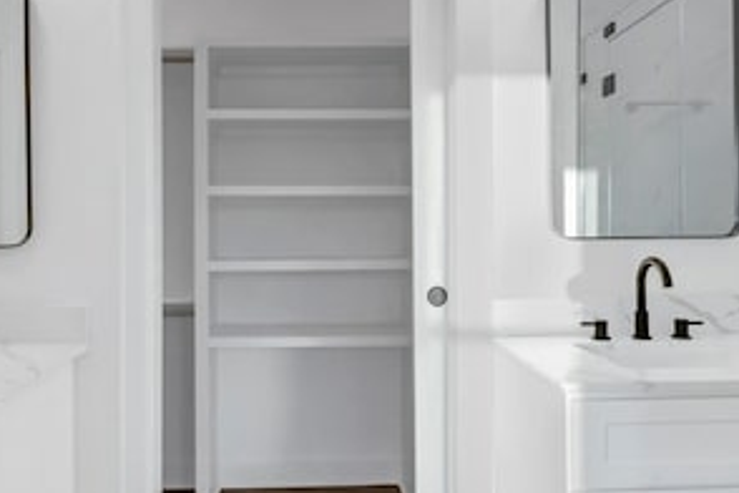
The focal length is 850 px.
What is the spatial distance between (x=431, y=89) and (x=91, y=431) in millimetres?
1370

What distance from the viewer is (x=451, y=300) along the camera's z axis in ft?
7.86

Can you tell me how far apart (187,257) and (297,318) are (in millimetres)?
566

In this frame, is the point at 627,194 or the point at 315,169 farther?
the point at 315,169

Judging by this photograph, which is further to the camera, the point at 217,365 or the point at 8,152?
the point at 217,365

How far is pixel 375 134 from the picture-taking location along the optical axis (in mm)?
3729

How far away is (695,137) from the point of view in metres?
2.40

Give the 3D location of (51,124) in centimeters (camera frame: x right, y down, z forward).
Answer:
(-87, -33, 227)

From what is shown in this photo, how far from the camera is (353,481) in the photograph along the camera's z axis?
12.5ft

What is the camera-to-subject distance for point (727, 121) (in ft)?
7.88

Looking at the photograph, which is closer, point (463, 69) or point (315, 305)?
point (463, 69)

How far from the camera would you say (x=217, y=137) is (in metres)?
3.66

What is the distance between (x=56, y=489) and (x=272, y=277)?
1.75m

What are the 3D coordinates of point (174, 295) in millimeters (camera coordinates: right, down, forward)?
(-884, 219, 3797)

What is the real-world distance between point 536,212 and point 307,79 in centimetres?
163

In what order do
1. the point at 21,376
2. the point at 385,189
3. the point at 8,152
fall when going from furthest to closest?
the point at 385,189, the point at 8,152, the point at 21,376

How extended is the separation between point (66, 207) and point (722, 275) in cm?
182

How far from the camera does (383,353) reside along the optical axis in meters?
3.81

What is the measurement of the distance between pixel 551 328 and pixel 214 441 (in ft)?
5.85

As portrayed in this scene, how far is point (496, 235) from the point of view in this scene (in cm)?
237

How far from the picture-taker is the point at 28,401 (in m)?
1.87

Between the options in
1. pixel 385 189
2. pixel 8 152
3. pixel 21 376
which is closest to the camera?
pixel 21 376

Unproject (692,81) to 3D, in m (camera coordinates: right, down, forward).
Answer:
(0.89, -0.46, 2.40)
